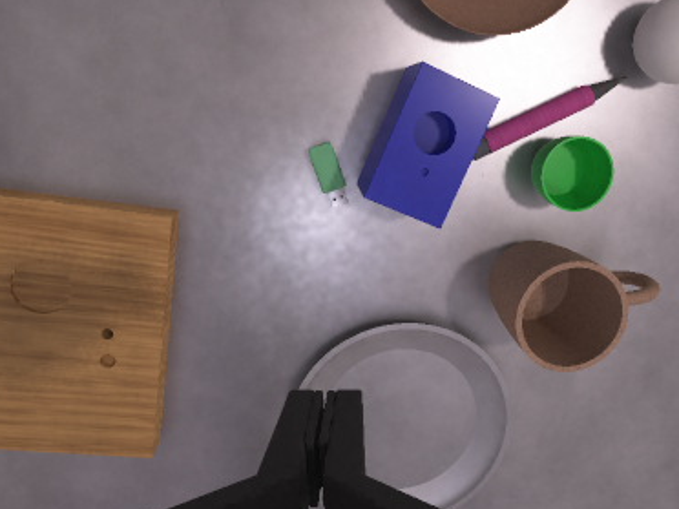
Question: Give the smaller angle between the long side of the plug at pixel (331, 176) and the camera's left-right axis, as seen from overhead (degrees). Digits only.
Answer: 70

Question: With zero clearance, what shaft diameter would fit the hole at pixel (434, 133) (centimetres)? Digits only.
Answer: 2.7

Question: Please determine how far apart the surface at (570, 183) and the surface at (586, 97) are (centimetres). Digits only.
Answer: 6.4

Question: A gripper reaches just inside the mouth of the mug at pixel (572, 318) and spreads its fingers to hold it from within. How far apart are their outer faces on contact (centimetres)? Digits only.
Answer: 7.0

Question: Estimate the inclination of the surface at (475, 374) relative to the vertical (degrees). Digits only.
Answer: 68

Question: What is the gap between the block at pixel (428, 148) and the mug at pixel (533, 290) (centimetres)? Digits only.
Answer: 6.7

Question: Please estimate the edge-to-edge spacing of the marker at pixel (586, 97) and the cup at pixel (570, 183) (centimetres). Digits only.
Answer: 1.1

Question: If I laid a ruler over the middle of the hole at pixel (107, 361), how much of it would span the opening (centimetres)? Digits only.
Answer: 1.1

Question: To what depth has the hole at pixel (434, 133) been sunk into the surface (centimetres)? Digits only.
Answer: 1.7

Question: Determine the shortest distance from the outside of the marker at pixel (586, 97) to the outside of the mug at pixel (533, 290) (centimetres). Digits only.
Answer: 7.4

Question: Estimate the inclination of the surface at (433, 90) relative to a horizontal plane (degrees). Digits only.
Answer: 0

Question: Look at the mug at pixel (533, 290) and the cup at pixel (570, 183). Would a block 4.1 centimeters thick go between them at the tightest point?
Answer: no

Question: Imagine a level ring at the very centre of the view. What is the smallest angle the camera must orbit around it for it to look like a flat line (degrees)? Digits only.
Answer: 74

